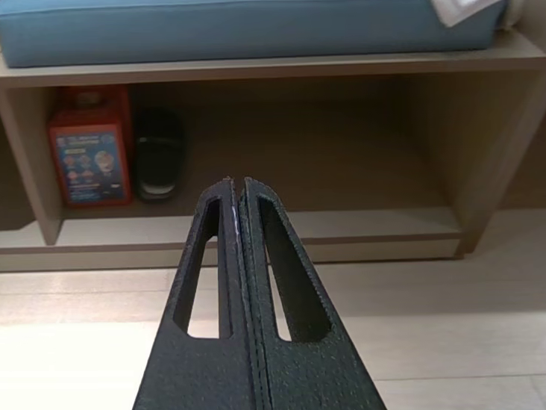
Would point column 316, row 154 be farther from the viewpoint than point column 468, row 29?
Yes.
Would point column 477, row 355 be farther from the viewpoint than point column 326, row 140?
No.
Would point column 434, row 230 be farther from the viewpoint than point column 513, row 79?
Yes.
